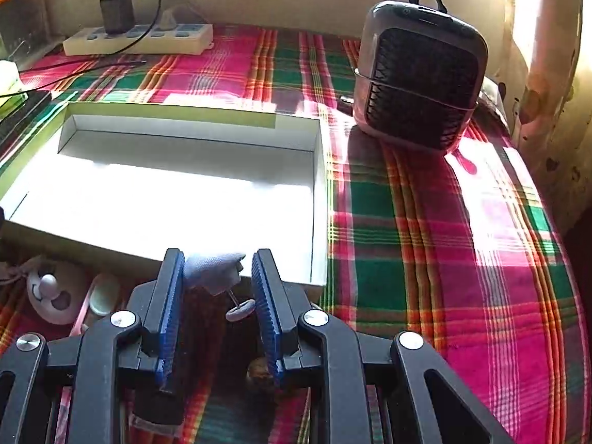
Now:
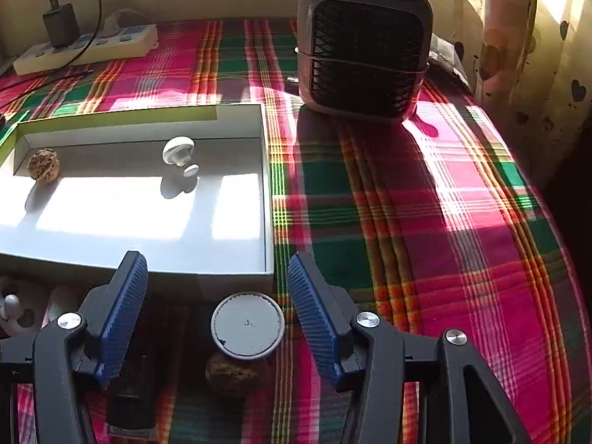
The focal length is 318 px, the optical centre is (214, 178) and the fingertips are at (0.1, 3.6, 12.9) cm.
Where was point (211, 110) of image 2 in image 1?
[269, 118]
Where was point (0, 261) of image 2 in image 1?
[36, 238]
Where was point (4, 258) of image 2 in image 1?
[42, 235]
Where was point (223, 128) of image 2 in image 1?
[278, 137]
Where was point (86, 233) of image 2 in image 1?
[129, 222]
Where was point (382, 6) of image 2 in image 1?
[442, 41]
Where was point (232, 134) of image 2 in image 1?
[285, 144]
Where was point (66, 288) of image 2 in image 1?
[109, 276]
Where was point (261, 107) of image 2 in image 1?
[320, 122]
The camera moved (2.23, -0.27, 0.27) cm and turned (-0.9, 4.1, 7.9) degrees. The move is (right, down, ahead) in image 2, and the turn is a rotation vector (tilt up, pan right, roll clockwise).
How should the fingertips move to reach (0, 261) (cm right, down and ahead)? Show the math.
Match in image 1: (36, 238)
Lens distortion: too large to triangulate
Depth by eye ≈ 17.5 cm
Right of the camera ≈ -14.5 cm
Down from the camera ≈ 5.7 cm
From the fingertips = (right, down, depth) - fingertips = (-14.5, 5.7, 17.5) - (0.1, 3.6, 12.9) = (-14.6, 2.1, 4.6) cm
Between the fingers? no
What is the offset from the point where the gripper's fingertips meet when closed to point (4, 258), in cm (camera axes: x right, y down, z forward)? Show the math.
Match in image 1: (42, 235)
Lens distortion: too large to triangulate
Depth by eye ≈ 16.9 cm
Right of the camera ≈ -13.6 cm
Down from the camera ≈ 5.2 cm
From the fingertips = (right, down, depth) - fingertips = (-13.6, 5.2, 16.9) - (0.1, 3.6, 12.9) = (-13.7, 1.6, 4.0) cm
Between the fingers? no
